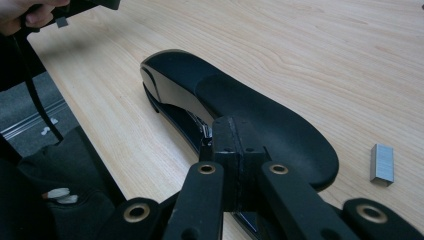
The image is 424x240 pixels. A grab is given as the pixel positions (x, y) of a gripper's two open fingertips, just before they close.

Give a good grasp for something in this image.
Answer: [[356, 158], [405, 173]]

